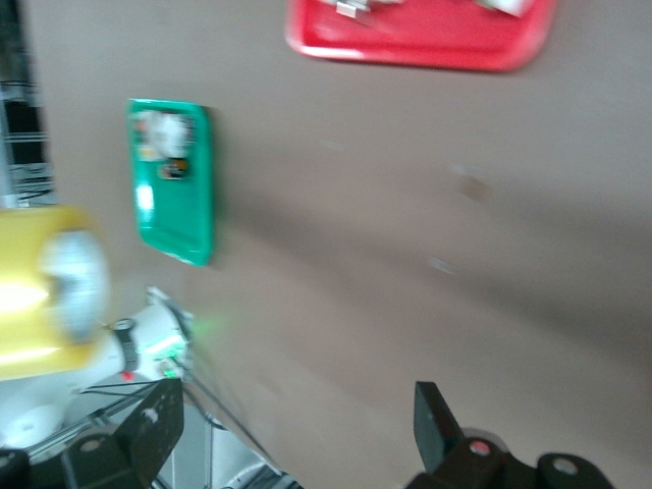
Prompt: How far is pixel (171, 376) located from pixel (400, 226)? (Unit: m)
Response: approx. 0.78m

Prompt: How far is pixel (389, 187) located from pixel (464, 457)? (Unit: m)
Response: approx. 0.48m

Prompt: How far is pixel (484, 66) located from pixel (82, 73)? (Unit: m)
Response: approx. 1.06m

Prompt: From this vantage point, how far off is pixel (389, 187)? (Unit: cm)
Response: approx. 56cm

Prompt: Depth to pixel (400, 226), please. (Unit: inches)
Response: approx. 22in

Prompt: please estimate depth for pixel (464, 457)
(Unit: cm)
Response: approx. 10cm

